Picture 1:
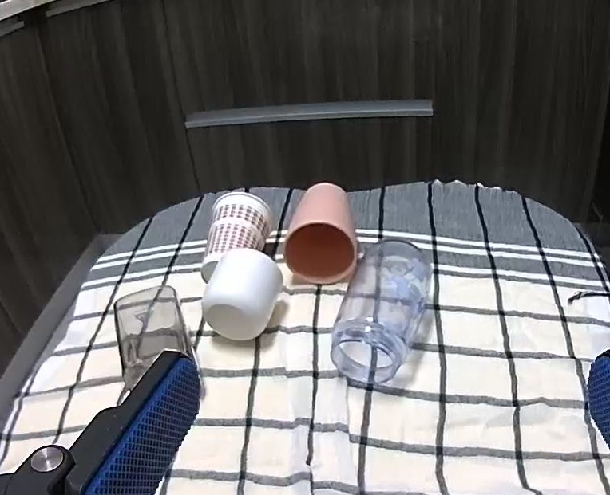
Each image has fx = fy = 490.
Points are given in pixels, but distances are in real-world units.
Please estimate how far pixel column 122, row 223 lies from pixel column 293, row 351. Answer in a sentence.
Pixel column 122, row 223 and pixel column 293, row 351 are 108.8 cm apart.
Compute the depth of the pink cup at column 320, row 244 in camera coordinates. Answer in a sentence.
From the viewpoint of this photo, the pink cup at column 320, row 244 is 51.0 cm away.
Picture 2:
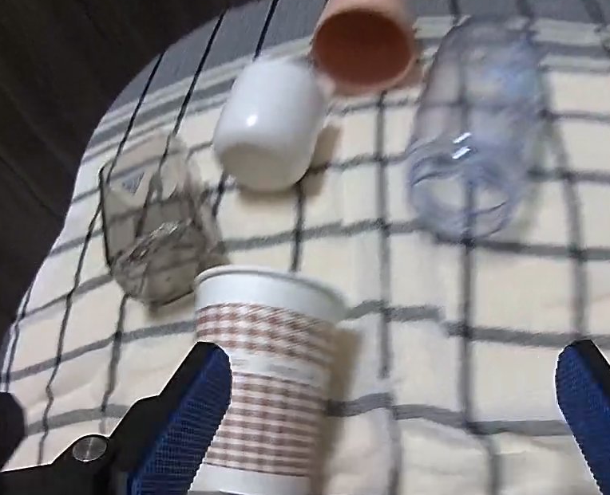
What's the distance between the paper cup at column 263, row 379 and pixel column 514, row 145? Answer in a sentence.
A straight line from the paper cup at column 263, row 379 to pixel column 514, row 145 would be 16.0 cm long.
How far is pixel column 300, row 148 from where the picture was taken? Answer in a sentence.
The image puts pixel column 300, row 148 at a depth of 29.0 cm.
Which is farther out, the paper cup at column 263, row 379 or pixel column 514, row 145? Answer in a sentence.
Between pixel column 514, row 145 and the paper cup at column 263, row 379, the one that lies farther from the camera is pixel column 514, row 145.
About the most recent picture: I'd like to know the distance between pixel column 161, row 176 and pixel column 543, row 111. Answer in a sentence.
The distance of pixel column 161, row 176 from pixel column 543, row 111 is about 27.7 cm.
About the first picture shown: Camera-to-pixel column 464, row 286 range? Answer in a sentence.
Pixel column 464, row 286 sits 47.1 cm from the camera.
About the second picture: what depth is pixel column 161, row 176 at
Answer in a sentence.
Along the camera's viewing axis, pixel column 161, row 176 is 35.9 cm out.
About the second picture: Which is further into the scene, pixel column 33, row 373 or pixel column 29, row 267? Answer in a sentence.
Between pixel column 33, row 373 and pixel column 29, row 267, the object deeper in the scene is pixel column 29, row 267.
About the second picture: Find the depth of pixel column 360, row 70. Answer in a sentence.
The distance from the camera to pixel column 360, row 70 is 34.0 cm.
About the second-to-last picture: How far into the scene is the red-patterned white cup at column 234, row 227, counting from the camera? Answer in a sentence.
The range from the camera to the red-patterned white cup at column 234, row 227 is 51.0 cm.
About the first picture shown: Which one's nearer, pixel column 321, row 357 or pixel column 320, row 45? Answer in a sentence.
Checking pixel column 321, row 357 against pixel column 320, row 45, the one with less depth is pixel column 321, row 357.
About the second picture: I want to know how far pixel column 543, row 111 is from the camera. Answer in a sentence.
Seen from the camera, pixel column 543, row 111 lies at a depth of 28.7 cm.
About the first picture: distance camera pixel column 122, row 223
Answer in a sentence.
The camera is separated from pixel column 122, row 223 by 137.6 cm.
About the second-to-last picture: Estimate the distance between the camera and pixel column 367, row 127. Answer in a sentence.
Relative to the camera, pixel column 367, row 127 sits at a depth of 108.5 cm.
